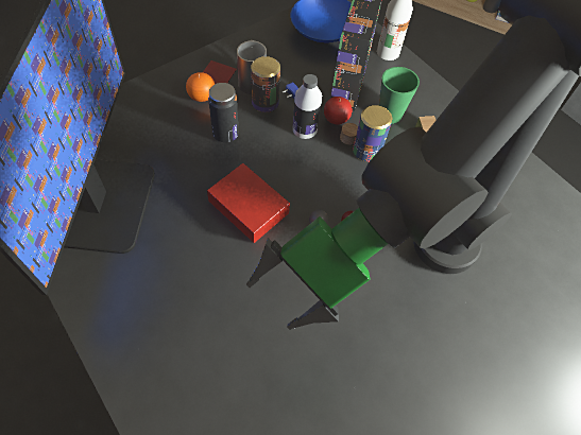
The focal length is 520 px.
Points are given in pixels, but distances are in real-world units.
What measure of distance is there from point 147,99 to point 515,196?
883 millimetres

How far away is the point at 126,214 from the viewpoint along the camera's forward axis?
107.3 cm

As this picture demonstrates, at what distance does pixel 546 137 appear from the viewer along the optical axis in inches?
85.85

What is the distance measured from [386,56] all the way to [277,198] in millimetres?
542

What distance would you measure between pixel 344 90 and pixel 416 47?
1.389 metres

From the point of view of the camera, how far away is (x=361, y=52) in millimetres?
1106

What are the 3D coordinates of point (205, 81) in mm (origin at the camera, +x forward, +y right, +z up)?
(1207, -200, 320)

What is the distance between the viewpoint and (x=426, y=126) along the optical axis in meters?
1.198

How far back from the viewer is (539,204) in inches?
45.22

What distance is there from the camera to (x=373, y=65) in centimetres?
134.4

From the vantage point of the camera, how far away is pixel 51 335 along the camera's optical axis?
165.8 cm

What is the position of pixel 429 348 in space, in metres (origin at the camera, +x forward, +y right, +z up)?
(0.973, 0.257, -0.243)

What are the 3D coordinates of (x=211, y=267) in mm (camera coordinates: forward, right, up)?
(1033, -157, -101)

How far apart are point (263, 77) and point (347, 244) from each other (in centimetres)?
63.4

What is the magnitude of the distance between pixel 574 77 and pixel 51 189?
29.57 inches

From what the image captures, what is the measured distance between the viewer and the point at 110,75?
102.9 centimetres

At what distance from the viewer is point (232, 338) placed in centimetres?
96.3

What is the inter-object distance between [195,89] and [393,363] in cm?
74.1
